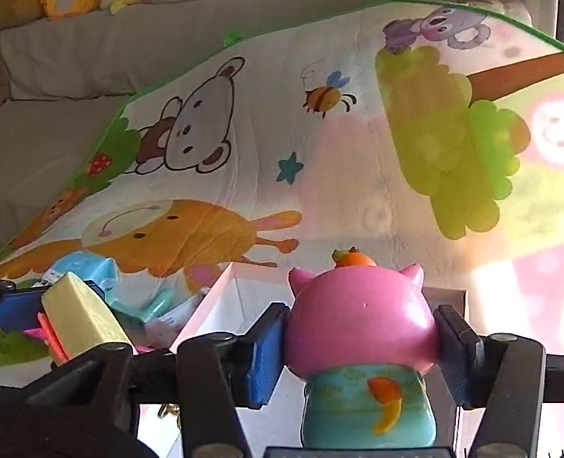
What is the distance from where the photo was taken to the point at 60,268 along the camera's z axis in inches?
18.41

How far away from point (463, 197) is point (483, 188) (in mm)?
24

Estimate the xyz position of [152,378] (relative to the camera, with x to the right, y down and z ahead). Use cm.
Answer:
(-2.6, 2.9, 8.8)

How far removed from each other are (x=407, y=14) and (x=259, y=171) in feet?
1.055

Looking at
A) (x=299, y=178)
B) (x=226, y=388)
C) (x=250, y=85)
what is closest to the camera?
(x=226, y=388)

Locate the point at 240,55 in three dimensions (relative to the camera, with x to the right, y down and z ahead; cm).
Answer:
(-7.7, -29.8, 79.9)

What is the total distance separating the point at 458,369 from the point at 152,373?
64 millimetres

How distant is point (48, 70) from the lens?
1528 millimetres

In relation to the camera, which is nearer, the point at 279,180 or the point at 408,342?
the point at 408,342

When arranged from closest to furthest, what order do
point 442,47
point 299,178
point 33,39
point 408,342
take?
point 408,342
point 442,47
point 299,178
point 33,39

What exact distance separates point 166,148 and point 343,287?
30.67 inches

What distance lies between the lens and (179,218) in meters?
0.641

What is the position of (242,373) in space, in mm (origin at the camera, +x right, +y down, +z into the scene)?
(-9, 30, 99)

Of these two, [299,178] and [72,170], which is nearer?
[299,178]

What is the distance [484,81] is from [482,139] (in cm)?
7.6

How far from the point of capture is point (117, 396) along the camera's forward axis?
0.075 m

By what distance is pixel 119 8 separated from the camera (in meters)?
1.335

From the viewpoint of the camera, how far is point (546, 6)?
0.682 m

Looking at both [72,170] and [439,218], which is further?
[72,170]

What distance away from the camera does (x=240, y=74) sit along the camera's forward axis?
773 mm

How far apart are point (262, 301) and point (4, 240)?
898mm

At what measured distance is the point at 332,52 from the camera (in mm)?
664

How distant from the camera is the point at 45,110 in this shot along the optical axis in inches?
56.58
